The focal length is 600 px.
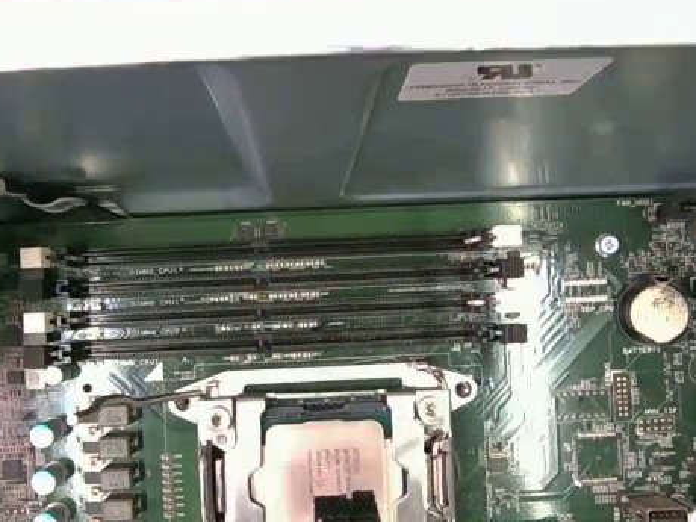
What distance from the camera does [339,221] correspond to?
0.203m

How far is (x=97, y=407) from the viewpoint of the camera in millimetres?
193

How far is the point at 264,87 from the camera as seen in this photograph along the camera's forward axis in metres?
0.097

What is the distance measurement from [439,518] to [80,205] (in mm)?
153

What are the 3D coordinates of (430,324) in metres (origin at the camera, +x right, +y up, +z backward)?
(0.027, -0.021, -0.203)

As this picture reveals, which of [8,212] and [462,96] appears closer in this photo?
[462,96]

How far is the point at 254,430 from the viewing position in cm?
19.1

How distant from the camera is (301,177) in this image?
161 millimetres

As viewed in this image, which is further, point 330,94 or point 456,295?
point 456,295

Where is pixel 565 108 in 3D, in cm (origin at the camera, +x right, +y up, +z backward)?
(4.0, 2.8, -11.3)

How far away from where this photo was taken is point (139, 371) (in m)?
0.196

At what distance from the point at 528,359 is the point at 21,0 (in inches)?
7.35

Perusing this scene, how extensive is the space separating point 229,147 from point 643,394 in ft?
0.539

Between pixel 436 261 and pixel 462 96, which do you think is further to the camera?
pixel 436 261

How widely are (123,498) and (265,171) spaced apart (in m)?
0.117

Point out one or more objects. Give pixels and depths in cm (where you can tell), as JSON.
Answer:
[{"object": "thin wire lever", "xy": [126, 404]}, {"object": "silvery cpu cover", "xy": [442, 474], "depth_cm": 19.5}, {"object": "coin battery", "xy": [658, 309], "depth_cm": 20.5}]

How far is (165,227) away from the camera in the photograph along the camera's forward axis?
0.654ft

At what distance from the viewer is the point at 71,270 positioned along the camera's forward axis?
0.192 metres
